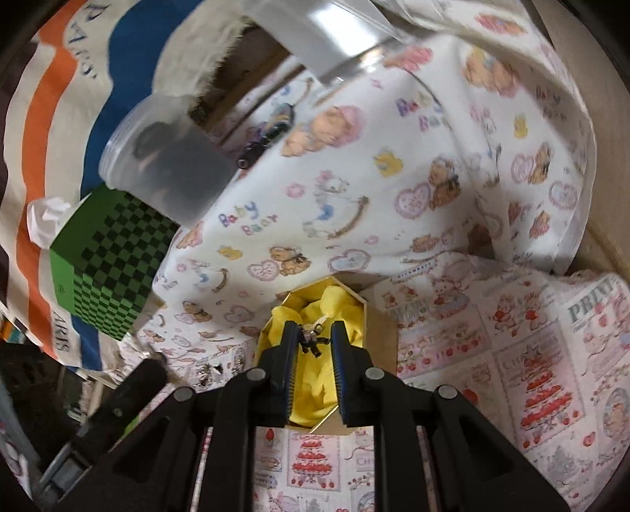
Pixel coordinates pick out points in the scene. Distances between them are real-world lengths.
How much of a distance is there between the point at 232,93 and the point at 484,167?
26.4 centimetres

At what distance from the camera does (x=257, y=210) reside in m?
0.148

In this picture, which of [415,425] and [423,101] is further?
[423,101]

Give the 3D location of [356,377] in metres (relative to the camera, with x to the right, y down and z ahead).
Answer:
(0.016, 0.040, 0.080)

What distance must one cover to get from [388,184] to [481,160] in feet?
0.196

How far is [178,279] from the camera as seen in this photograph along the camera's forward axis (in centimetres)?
20.5

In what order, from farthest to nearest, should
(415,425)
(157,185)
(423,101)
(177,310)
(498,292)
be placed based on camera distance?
(177,310), (157,185), (498,292), (423,101), (415,425)

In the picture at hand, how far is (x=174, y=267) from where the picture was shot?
0.637 ft

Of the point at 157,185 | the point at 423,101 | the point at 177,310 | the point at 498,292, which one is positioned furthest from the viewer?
the point at 177,310

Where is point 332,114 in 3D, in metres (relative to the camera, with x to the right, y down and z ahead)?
(0.010, -0.079, 0.108)

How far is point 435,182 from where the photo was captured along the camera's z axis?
0.137 m

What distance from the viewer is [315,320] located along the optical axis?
0.209 m

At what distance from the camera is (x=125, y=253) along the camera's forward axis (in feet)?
0.686

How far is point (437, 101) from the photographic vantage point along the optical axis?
0.304 feet

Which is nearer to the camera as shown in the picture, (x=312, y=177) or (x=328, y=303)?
(x=312, y=177)

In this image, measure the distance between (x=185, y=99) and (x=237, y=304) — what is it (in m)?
0.208

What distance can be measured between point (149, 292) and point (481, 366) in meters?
0.307

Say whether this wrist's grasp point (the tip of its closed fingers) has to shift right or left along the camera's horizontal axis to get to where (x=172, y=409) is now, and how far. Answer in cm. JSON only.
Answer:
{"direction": "left", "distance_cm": 4.6}

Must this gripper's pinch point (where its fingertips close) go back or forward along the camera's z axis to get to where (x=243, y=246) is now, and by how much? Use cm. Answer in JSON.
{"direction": "forward", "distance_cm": 4.5}

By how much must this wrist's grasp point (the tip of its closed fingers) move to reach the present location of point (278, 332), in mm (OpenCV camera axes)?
(-33, 24, 82)

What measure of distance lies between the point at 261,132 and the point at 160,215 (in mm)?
209

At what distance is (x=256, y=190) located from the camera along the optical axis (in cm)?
14.0

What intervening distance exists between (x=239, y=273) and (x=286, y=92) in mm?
173

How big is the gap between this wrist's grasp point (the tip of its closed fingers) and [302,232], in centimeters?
6.7

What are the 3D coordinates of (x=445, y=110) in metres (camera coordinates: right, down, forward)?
(0.069, -0.080, 0.092)

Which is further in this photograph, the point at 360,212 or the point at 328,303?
the point at 328,303

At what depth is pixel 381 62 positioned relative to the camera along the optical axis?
0.314ft
